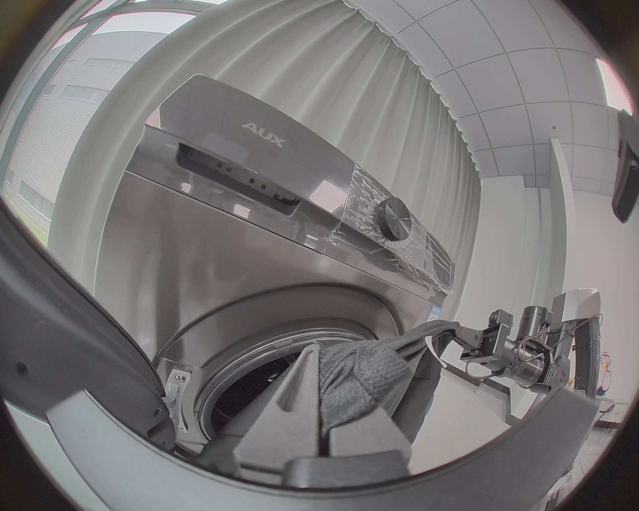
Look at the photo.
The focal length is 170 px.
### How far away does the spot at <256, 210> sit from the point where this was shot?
Roughly 14.6 centimeters.

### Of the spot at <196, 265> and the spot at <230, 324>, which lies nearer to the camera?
The spot at <196, 265>.

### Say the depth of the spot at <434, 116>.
Roughly 116.4 centimeters.

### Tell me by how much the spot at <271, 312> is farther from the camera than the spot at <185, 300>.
Roughly 5.1 centimeters.

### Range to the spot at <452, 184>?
Roughly 138.6 centimeters.

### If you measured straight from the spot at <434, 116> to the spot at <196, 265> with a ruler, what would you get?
Roughly 206.2 centimeters.

